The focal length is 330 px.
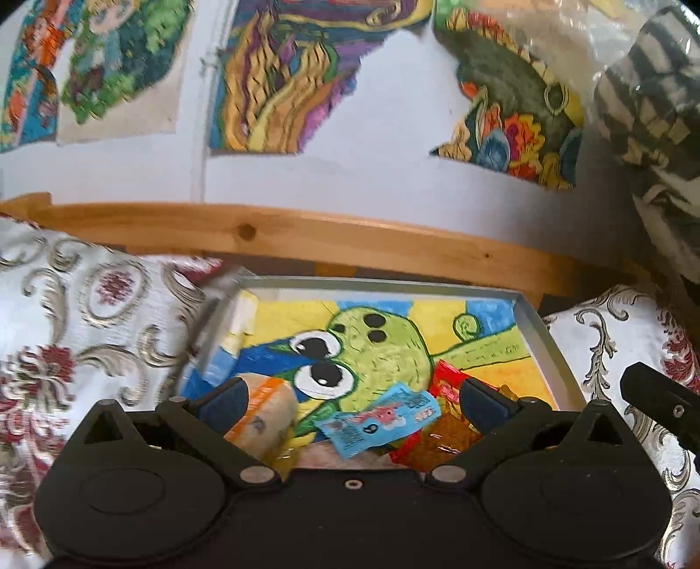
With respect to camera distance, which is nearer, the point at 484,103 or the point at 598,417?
the point at 598,417

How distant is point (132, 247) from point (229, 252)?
13.6cm

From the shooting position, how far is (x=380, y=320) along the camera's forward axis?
36.3cm

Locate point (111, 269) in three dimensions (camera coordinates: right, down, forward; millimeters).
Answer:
(-231, -31, 249)

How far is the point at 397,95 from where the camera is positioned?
35.0 cm

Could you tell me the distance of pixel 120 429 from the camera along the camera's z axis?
0.217 ft

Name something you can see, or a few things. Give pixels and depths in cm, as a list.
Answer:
- orange-edged wrapper [263,418]: 19.2 cm
- red packet [446,383]: 29.6 cm
- blue packet [381,418]: 23.4 cm
- wooden rail [306,237]: 35.8 cm
- golden-brown packet [442,440]: 22.8 cm
- shallow grey-rimmed box [540,333]: 33.0 cm

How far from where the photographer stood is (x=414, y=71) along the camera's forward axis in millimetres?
335

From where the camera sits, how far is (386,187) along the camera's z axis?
40.2 centimetres

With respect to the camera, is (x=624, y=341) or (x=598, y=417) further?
(x=624, y=341)

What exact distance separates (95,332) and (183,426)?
0.22 meters

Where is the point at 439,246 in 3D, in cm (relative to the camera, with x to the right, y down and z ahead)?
(9.9, -6.4, 36.6)

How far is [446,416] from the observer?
0.25 meters

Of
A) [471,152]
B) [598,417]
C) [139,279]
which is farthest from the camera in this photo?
[471,152]

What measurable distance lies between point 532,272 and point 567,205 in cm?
14.8

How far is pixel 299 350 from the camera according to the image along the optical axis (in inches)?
12.83

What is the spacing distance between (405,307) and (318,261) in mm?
113

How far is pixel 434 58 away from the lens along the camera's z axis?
1.069 ft
